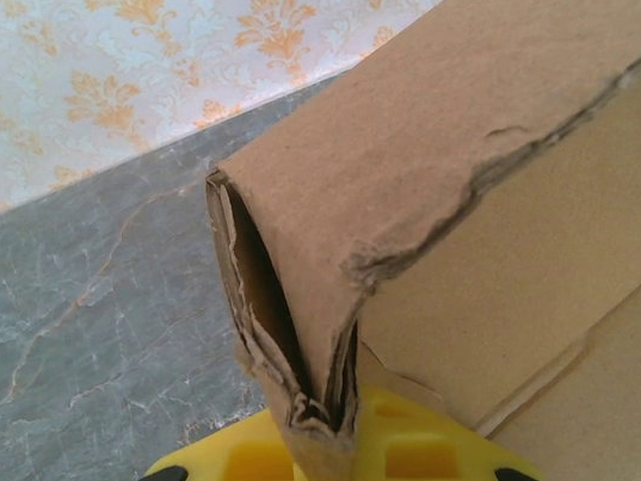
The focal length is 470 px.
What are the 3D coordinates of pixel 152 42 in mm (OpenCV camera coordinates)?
(-115, -136, 323)

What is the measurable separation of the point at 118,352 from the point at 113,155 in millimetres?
182

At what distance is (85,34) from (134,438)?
0.255 metres

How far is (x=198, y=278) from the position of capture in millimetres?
281

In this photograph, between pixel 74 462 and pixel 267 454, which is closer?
pixel 267 454

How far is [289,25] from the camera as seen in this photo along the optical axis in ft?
1.081

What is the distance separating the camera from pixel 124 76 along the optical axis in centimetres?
33.9

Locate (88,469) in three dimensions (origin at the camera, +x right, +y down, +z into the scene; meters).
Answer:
(-0.118, 0.117, 0.241)

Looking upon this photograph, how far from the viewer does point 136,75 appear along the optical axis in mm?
341

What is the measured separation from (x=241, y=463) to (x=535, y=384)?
0.469 feet

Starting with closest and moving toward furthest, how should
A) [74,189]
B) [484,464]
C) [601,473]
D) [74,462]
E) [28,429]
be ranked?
[484,464], [601,473], [74,462], [28,429], [74,189]

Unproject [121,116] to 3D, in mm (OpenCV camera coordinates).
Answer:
(-153, -96, 365)

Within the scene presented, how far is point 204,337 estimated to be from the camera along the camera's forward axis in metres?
0.258

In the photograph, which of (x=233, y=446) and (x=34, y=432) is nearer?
(x=233, y=446)

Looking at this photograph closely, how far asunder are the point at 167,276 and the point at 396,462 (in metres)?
0.245

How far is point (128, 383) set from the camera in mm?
260

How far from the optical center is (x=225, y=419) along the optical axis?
0.230 metres

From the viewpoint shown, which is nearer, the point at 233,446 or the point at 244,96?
the point at 233,446

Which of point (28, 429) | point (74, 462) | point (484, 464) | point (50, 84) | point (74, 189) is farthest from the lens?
point (74, 189)

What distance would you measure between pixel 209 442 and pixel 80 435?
0.743 ft

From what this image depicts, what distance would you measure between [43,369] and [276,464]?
0.894 ft

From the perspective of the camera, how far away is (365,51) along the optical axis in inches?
13.92

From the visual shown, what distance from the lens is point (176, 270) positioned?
29.1cm
